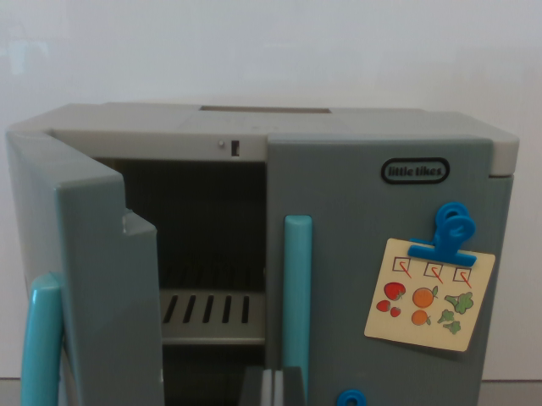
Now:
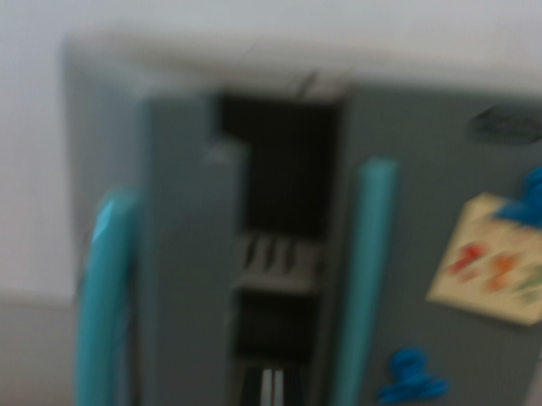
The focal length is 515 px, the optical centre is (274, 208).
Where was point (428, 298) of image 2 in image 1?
[367, 334]
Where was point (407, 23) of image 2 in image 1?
[347, 70]
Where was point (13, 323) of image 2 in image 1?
out of view
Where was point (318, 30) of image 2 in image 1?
[266, 82]
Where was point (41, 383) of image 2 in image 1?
out of view
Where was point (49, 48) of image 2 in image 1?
[14, 115]
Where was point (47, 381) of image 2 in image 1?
out of view
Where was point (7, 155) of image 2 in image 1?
out of view
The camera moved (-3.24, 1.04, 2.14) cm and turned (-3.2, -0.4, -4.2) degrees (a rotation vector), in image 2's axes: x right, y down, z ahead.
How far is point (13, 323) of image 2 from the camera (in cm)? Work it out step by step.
Same point in image 1: out of view, so can't triangulate
Depth ≈ 61.3 cm
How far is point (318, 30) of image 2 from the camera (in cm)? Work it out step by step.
Same point in image 1: (266, 82)
Lens distortion: small
Without the rotation = (266, 82) rotated by (3.2, 0.4, 4.2) degrees = (280, 51)
Parallax in x = 280 - 318 = -38 px
Pixels from centre = 280 - 274 = 6 px
Depth = (focal length * move right - pixels from centre * move ahead) / parallax = (515 * (-3.24) - 6 * 2.14) / (-38) = (-1668.6 - 12.84) / (-38) = -1681.44 / (-38) = 44.2 cm
